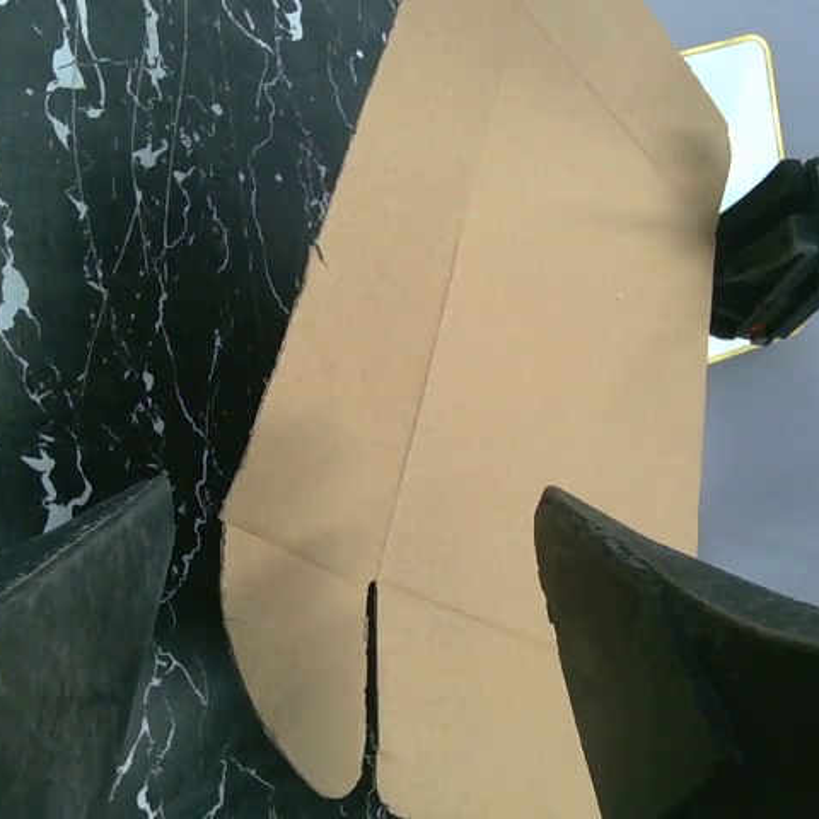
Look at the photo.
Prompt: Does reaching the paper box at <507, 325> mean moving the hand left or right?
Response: right

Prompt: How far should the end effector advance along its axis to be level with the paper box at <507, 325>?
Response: 10.7 cm

